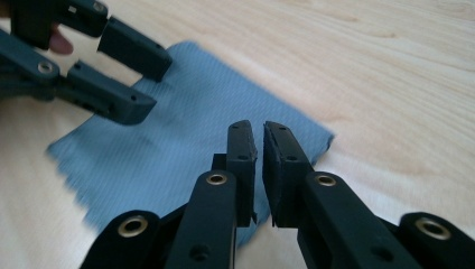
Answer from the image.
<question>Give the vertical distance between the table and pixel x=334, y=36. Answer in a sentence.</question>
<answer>Its height is 0.0 cm.</answer>
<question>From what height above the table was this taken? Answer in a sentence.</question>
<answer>The camera is at 12.4 cm.</answer>
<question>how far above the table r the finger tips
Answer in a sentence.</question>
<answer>I'd estimate 2.6 cm.</answer>
